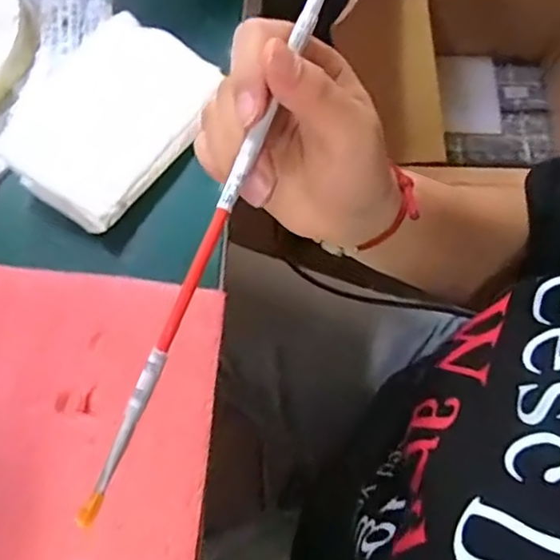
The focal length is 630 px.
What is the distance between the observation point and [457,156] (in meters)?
1.05

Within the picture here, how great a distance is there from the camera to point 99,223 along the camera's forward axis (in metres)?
0.29

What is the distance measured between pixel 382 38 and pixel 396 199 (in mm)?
640

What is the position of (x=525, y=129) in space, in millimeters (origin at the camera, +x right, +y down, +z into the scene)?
(405, -251, 1064)

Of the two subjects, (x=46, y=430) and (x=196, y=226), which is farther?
(x=196, y=226)

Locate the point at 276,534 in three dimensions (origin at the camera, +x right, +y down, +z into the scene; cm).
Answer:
(-0.4, 22.9, 59.0)

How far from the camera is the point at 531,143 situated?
41.67 inches

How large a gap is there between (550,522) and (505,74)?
1.00m

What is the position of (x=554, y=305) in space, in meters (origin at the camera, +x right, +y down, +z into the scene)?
(0.123, 0.011, 0.296)

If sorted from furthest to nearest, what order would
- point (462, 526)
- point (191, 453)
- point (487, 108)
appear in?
point (487, 108) > point (191, 453) > point (462, 526)

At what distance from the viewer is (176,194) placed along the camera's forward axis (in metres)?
0.33

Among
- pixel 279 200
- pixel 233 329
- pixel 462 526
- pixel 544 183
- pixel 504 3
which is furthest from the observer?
pixel 504 3

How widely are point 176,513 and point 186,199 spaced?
0.15 m

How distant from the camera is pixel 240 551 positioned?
57.5 cm

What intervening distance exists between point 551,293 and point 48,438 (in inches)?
9.20

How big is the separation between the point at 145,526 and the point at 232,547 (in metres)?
0.34

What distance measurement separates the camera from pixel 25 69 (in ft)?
1.06

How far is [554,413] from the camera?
0.27m

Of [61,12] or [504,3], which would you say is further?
[504,3]

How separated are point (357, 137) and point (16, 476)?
0.20 m

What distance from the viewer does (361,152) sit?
10.31 inches

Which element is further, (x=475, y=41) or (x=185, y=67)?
(x=475, y=41)

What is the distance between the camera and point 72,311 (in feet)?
0.94
